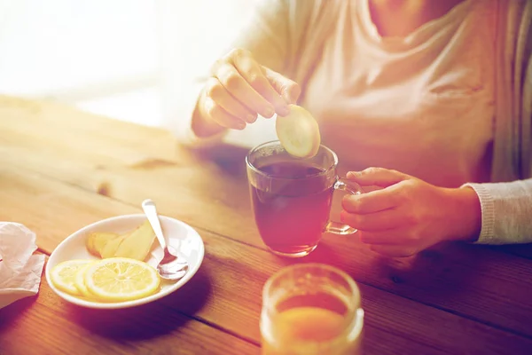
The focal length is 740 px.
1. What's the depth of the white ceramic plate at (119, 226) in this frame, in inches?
28.4
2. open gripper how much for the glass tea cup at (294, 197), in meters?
0.096
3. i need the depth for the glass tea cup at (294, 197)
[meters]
0.654
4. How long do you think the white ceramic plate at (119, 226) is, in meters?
0.148
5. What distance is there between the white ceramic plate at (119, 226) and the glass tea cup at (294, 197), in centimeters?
18.4
